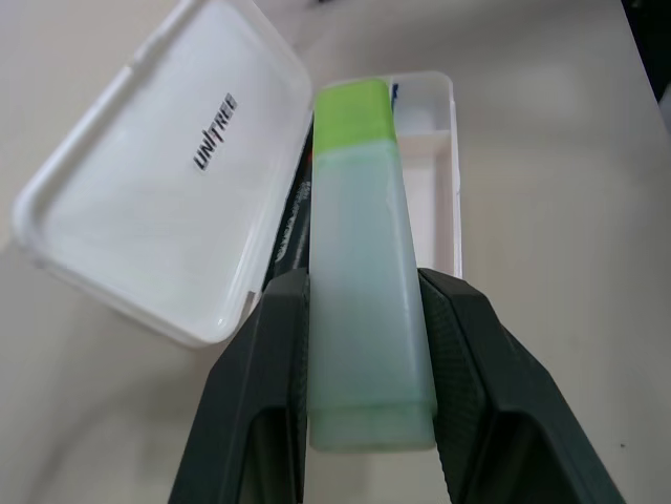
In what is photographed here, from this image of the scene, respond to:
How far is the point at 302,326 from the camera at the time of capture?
0.075m

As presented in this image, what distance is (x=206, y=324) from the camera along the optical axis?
6.44 inches

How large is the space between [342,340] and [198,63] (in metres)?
0.170

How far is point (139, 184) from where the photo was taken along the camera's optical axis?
15.7cm

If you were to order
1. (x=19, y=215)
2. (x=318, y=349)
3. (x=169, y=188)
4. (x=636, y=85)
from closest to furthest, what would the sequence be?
(x=318, y=349) → (x=19, y=215) → (x=169, y=188) → (x=636, y=85)

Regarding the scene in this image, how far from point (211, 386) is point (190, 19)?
19.6 cm

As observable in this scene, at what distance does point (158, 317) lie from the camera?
5.73 inches

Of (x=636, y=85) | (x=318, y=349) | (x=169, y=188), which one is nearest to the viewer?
(x=318, y=349)

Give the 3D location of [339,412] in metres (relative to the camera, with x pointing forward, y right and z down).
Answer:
(0.077, 0.001, 0.030)

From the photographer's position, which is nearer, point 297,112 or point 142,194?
point 142,194

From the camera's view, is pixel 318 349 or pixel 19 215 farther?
pixel 19 215

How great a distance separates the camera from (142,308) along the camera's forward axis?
14.1cm

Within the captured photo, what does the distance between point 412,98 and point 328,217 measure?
0.181m

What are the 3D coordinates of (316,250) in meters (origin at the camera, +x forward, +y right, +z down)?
(0.100, -0.004, -0.001)

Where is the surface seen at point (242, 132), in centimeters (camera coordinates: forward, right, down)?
(21.0, -4.6, -6.1)

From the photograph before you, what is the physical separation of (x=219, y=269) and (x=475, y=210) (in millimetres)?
124

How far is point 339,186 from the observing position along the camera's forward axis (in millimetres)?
109

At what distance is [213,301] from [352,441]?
10.9 cm

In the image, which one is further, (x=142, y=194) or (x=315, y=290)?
(x=142, y=194)

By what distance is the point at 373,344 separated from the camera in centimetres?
8.1

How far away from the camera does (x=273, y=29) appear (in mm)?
245

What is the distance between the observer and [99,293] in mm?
132

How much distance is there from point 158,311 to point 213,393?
9.4 cm
